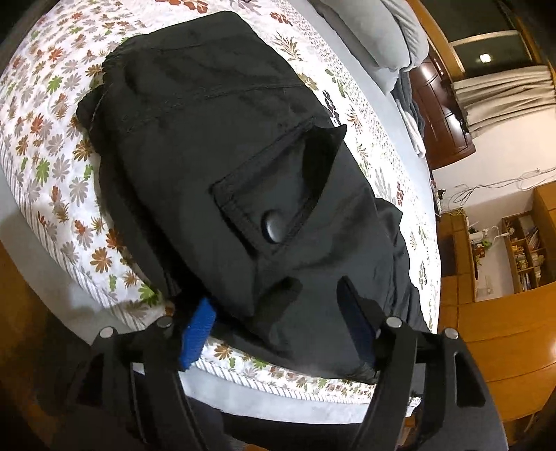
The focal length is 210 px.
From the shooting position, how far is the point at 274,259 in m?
0.114

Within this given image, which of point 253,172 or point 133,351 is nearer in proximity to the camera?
point 133,351

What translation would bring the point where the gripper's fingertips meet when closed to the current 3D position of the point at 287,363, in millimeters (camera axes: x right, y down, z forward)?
(7, 68, 8)

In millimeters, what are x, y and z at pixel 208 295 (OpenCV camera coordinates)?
(-33, 32, 94)

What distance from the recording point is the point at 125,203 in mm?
83

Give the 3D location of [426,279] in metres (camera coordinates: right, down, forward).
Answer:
(0.533, 0.184, 0.622)

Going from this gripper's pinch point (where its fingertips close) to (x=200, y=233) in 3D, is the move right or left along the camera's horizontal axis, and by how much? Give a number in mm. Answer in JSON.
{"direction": "left", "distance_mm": 33}

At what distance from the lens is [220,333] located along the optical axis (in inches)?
4.57

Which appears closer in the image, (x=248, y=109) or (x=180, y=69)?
(x=180, y=69)

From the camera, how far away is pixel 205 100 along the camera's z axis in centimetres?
8.9

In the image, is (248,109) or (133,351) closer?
(133,351)

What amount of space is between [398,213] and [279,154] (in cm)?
24.9

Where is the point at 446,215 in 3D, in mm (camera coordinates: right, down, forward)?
(2107, -160, 2095)

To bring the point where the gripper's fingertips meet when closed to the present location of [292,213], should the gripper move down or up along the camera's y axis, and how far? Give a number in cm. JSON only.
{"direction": "up", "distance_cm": 4.3}

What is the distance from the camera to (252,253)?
0.348 feet

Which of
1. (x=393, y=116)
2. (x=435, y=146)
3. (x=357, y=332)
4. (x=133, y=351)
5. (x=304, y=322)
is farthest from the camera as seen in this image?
(x=435, y=146)

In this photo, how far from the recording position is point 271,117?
122 mm

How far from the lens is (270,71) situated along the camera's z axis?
12.8cm

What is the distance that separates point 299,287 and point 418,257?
628 millimetres

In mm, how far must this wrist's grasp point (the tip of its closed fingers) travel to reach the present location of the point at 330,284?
40

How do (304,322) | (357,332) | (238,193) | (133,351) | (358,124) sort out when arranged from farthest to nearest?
(358,124) → (304,322) → (238,193) → (357,332) → (133,351)

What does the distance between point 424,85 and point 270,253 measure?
208.7 cm

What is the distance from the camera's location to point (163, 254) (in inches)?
3.61

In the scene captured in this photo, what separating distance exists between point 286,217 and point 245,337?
3.02 inches

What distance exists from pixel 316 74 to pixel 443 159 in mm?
2017

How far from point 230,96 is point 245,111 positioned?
0.013 metres

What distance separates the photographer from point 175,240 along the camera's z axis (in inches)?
3.23
